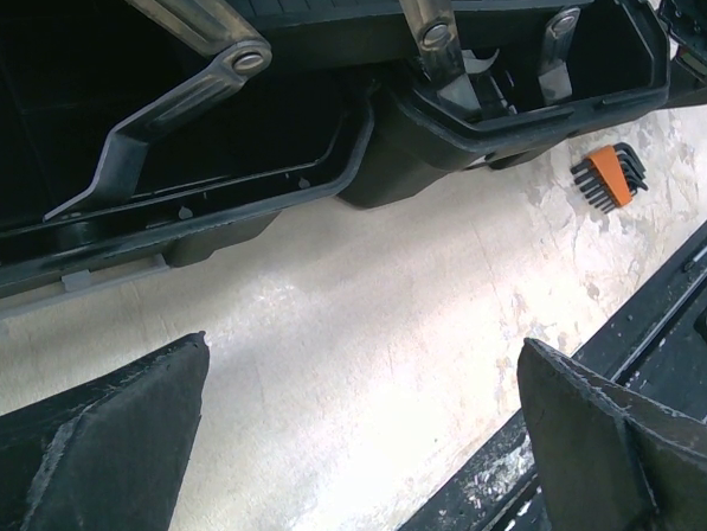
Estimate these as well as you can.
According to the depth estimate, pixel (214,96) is 5.2 inches from the camera.
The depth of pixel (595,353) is 13.4 inches.
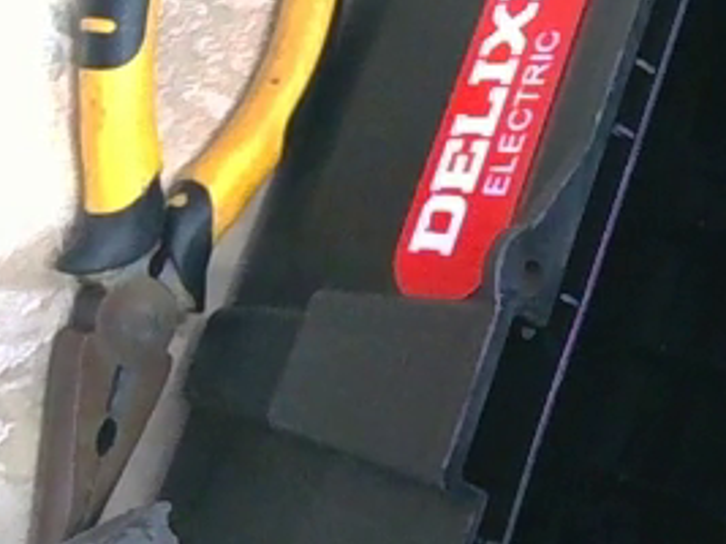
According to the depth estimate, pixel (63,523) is 9.6 inches from the camera.
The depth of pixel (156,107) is 10.2 inches.
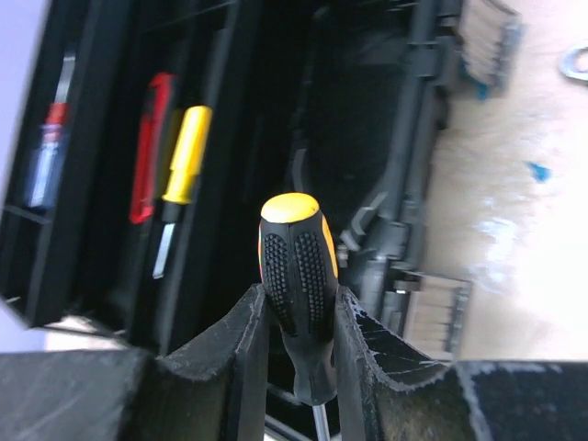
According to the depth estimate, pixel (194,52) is 13.6 inches from the camera.
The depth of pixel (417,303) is 10.3 inches.
